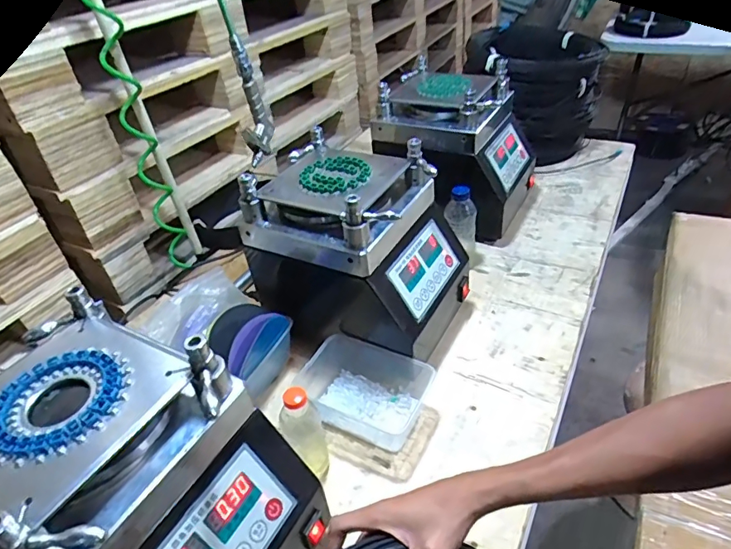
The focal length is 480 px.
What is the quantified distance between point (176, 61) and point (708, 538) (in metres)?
1.271

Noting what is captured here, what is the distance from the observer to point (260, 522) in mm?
458

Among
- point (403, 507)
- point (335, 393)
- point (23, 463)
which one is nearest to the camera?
point (23, 463)

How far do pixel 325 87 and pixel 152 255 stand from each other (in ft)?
2.249

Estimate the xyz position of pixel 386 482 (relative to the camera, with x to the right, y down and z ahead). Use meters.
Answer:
(0.027, 0.264, 0.617)

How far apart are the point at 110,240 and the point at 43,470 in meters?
0.683

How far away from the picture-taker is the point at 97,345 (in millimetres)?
473

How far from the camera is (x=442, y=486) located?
1.504 ft

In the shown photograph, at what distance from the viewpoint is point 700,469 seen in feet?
1.316

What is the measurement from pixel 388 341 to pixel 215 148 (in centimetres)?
80.6

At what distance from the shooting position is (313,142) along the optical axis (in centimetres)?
78.5

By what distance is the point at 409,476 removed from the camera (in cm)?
62.2

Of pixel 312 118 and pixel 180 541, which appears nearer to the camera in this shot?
pixel 180 541

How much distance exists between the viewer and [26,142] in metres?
0.799

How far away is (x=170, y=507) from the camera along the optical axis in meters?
0.401

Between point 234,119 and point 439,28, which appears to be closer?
point 234,119

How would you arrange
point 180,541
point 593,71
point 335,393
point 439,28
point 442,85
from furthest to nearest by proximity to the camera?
point 439,28 → point 593,71 → point 442,85 → point 335,393 → point 180,541

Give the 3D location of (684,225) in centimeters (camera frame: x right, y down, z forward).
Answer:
(76.9, -11.7, 116.8)

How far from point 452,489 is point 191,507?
9.22 inches

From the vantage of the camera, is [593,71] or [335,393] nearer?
[335,393]

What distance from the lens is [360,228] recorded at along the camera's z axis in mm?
601

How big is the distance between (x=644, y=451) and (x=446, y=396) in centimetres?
31.7

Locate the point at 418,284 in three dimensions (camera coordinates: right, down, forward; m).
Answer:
(0.076, 0.015, 0.698)
